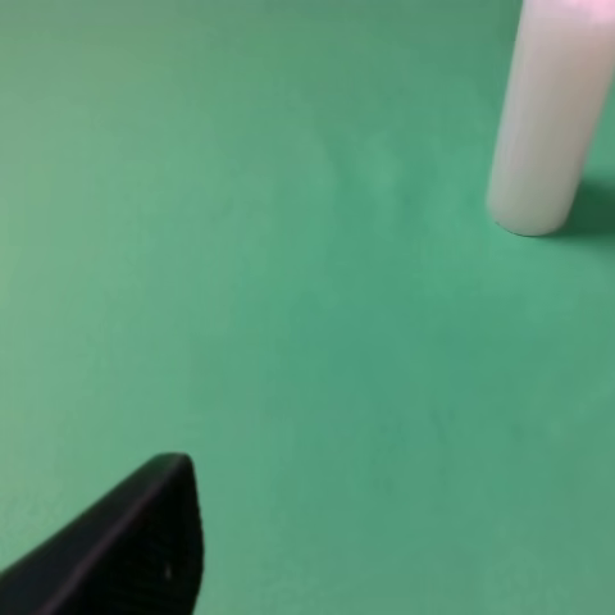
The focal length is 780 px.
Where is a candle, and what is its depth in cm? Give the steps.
Pixel: (554, 115)
Endpoints: (504, 103), (597, 121)
Size in the image = sqrt((597 - 504)**2 + (121 - 103)**2) = 95 px
True size ~ 4.4 cm
Distance from the camera = focal length * true size / size in the image = 780 * 4.4 / 95 = 36.1 cm
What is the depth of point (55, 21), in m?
0.54
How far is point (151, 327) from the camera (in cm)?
37.5
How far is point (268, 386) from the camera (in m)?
0.36
